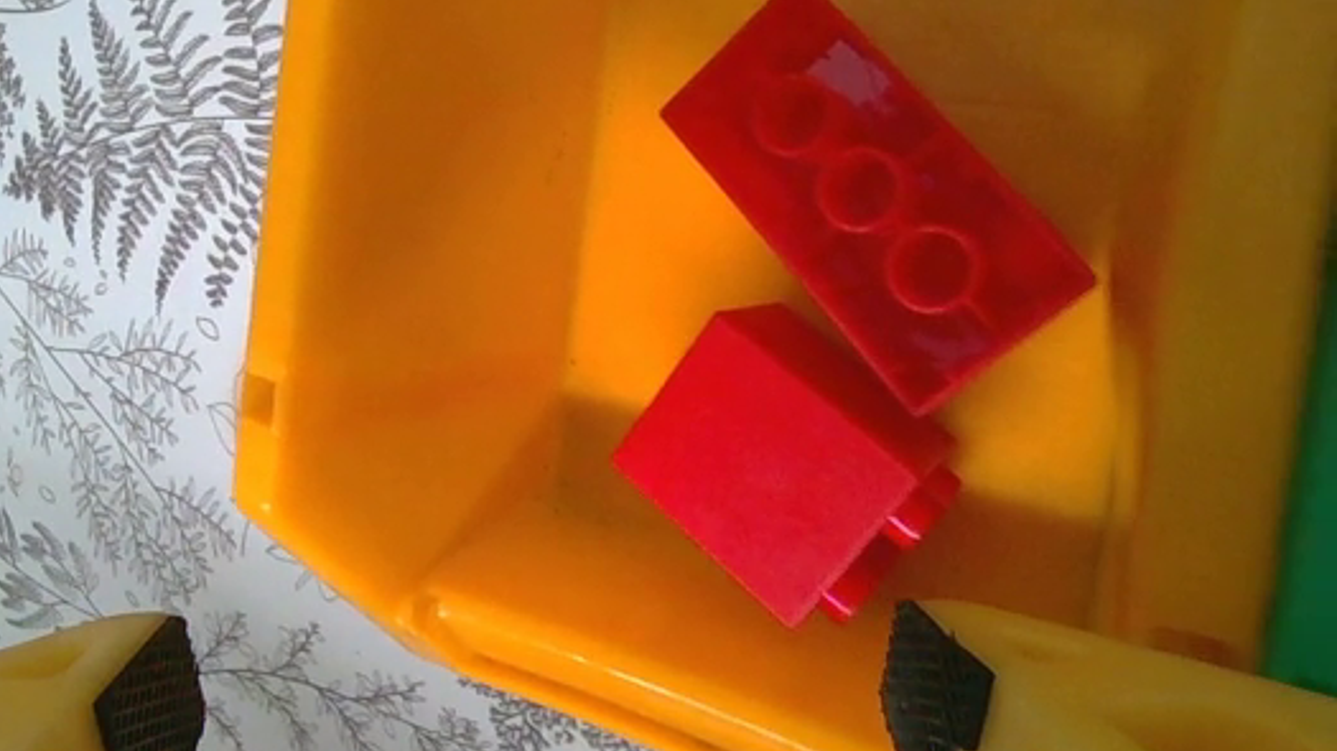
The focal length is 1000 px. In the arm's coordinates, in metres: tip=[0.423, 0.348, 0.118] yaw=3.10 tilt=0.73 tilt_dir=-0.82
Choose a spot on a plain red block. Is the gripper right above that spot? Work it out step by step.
Plain red block: at (910, 238)
Where the gripper would land: (774, 526)
Gap right in the picture ≈ 0.019 m
Gap up in the picture ≈ 0.043 m
Picture right, in the arm's axes = (cos(yaw), sin(yaw)) = (cos(3.10), sin(3.10)) = (-0.999, 0.042)
Picture up, in the arm's axes = (-sin(yaw), cos(yaw)) = (-0.042, -0.999)
Move = gap right * picture right + gap up * picture up = 0.019 * (-0.999, 0.042) + 0.043 * (-0.042, -0.999) = (-0.021, -0.042) m
New position = tip + move = (0.423, 0.348) + (-0.021, -0.042) = (0.402, 0.306) m
Length of the move = sqrt((-0.021)^2 + (-0.042)^2) = 0.047 m
Lined up (within 0.02 m)? 0.047 >= 0.02, so no
